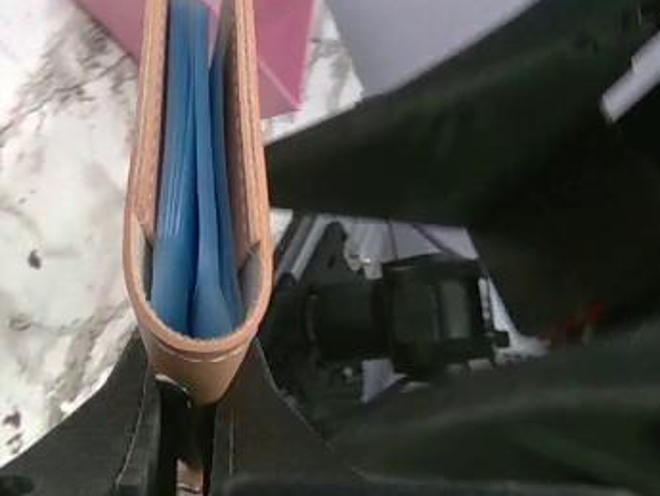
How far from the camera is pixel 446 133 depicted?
0.581 feet

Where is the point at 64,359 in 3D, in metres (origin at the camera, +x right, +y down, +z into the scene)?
(-0.137, 0.057, 0.373)

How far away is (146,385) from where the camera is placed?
0.10 meters

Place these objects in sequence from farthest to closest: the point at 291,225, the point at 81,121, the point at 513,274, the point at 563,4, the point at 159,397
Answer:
the point at 291,225, the point at 81,121, the point at 513,274, the point at 563,4, the point at 159,397

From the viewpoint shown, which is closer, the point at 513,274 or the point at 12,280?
the point at 513,274

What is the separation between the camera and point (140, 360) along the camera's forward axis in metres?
0.12

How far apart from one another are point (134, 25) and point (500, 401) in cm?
36.3

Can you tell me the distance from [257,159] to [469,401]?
0.06m

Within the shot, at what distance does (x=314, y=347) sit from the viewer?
57.9cm

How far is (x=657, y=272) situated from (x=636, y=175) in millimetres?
23

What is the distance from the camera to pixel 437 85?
6.74 inches

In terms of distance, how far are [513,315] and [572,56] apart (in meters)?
0.07

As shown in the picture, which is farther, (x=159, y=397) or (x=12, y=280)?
(x=12, y=280)

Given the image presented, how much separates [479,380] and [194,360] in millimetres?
60

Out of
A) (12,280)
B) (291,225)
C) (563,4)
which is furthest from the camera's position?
(291,225)

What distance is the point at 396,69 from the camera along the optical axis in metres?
0.78

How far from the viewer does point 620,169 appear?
7.26 inches

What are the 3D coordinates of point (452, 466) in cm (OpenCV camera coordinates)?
(2.1, 3.8, 13.5)

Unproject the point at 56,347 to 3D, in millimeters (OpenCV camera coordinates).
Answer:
(-140, 51, 370)

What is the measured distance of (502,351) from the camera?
506 millimetres

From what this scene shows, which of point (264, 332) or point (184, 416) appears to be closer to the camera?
point (184, 416)

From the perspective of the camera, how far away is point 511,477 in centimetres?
13.8
